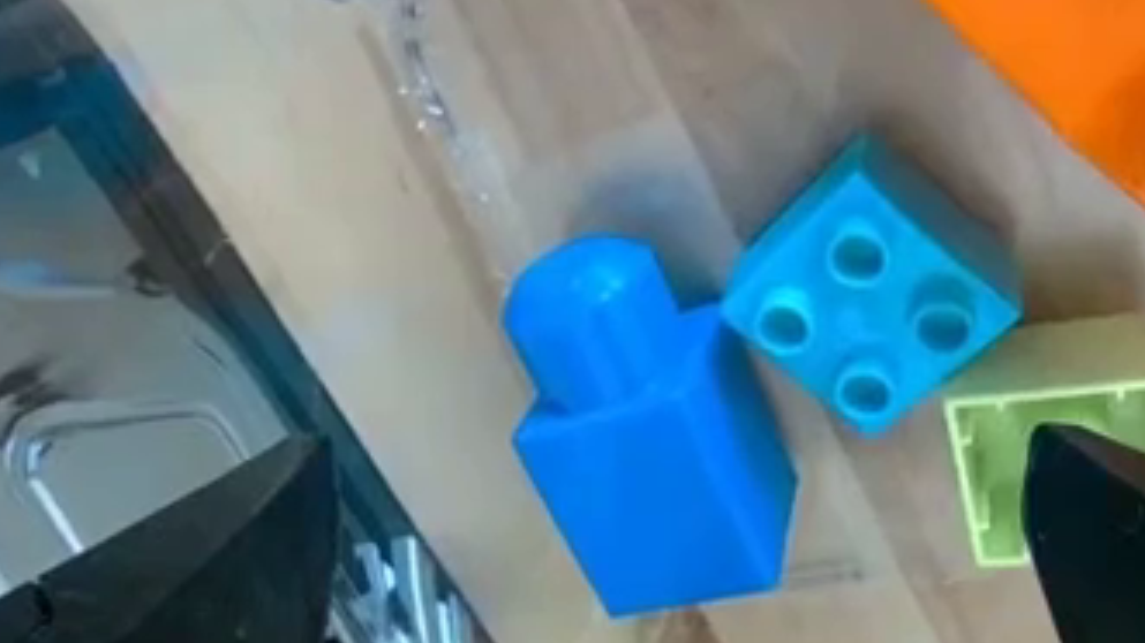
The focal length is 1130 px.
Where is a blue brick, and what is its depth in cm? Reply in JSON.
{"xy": [652, 447], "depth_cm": 17.7}
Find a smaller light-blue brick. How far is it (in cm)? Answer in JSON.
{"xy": [873, 295], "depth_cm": 16.5}
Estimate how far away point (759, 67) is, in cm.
17.7
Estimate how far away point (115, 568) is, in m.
0.076
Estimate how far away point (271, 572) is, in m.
0.087
